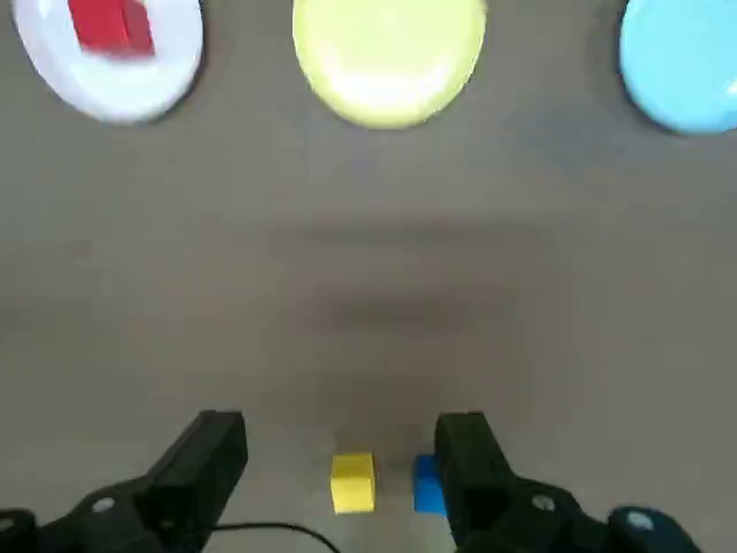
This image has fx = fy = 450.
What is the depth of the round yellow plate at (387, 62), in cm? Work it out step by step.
Physical size ≈ 17.1 cm
Edge pixels: (301, 63), (475, 63)
Size in pixels = 475 - 301 = 174 px
Depth = focal length · physical size / size in pixels = 450 · 17.1 / 174 = 44.2 cm
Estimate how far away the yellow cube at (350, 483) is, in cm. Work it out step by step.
Physical size ≈ 5.3 cm
Edge pixels: (330, 484), (374, 482)
Size in pixels = √((374 - 330)² + (484 - 482)²) = 44 px
Depth = focal length · physical size / size in pixels = 450 · 5.3 / 44 = 54.2 cm
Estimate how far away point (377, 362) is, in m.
0.537
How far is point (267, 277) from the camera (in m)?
0.513
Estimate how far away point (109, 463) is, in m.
0.595
